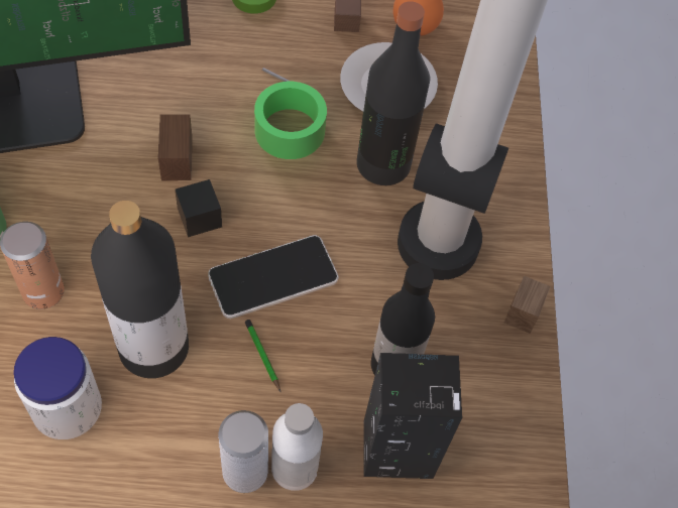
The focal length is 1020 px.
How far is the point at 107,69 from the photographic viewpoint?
147.7 centimetres

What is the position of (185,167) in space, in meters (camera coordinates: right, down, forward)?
(-0.206, -0.116, 1.363)

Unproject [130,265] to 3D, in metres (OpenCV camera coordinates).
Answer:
(-0.210, 0.012, 1.026)

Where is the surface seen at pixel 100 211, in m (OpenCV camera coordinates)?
(-0.319, -0.057, 1.357)

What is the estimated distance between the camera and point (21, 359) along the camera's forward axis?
3.658 feet

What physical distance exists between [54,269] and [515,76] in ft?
1.938

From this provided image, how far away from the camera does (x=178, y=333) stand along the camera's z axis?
1.182m

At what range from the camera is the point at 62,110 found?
142.3cm

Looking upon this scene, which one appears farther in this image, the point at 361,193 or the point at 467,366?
the point at 361,193

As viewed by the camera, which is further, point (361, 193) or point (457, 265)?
point (361, 193)

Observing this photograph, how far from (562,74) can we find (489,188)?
1601 millimetres

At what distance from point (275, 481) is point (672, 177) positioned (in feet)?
5.451

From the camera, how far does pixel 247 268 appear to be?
1.319 meters

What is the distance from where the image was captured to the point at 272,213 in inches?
54.06

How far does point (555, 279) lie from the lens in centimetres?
235.7

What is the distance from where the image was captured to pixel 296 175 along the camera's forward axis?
1.406 meters

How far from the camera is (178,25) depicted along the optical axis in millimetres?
1372

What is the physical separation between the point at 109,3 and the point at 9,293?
394 millimetres

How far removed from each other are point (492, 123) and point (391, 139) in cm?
22.8

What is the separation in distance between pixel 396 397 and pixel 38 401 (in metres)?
0.388
